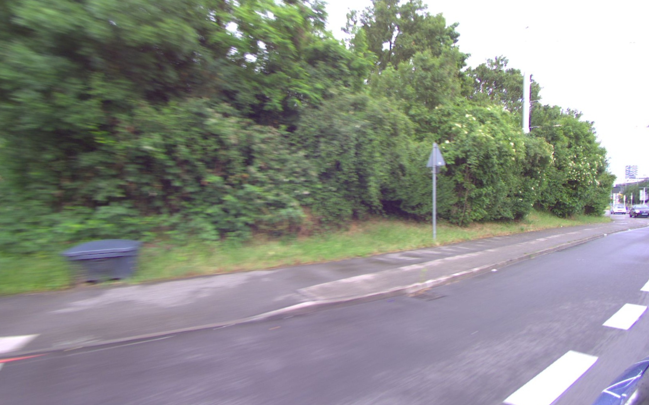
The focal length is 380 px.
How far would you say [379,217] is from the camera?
14059 mm

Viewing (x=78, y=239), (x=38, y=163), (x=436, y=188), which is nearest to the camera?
(x=78, y=239)

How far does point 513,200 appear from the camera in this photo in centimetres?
1936

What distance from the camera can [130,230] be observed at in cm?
844

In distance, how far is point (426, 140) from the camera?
1628 centimetres

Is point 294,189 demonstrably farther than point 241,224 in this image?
Yes

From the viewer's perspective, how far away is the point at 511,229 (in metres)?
17.4

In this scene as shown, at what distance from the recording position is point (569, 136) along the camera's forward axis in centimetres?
2611

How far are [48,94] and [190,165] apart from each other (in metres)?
2.99

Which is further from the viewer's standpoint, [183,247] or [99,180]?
[99,180]

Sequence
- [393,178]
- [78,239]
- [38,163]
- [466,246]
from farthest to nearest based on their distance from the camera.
[393,178]
[466,246]
[38,163]
[78,239]

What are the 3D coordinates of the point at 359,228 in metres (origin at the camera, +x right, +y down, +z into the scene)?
(1.14, 0.81, 12.47)

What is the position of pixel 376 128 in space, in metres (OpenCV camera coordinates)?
(1.46, -2.02, 10.95)

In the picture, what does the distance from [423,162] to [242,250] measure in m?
7.82

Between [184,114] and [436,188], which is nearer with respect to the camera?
[184,114]

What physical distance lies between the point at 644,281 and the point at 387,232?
20.9 feet

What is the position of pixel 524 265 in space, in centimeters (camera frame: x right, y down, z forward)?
(498, 151, 979)

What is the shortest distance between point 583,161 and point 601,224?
164 inches

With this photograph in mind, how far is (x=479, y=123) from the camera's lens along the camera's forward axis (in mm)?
16345

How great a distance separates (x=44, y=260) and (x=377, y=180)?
881 centimetres

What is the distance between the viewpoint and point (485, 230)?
15640mm

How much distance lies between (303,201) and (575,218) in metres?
25.0

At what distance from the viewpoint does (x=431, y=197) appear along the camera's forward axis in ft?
47.2
